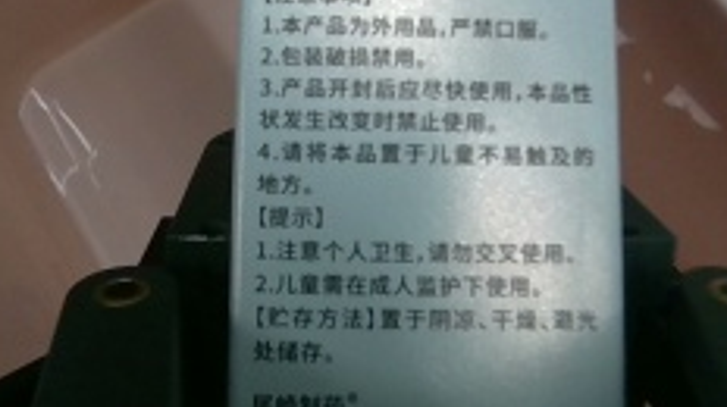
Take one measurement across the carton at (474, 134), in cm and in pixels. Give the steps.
Physical span ≈ 4.0 cm
Edge pixels: (236, 134), (618, 134)
Apparent span = 618 - 236 = 382 px
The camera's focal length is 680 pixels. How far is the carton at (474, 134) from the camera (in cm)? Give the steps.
Depth = focal length × physical span / apparent span = 680 × 4.0 / 382 = 7.1 cm
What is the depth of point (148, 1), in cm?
25.4
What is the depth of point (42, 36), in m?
0.23
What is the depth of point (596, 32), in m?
0.07
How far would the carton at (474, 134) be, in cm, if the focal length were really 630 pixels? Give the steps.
Depth = focal length × physical span / apparent span = 630 × 4.0 / 382 = 6.6 cm
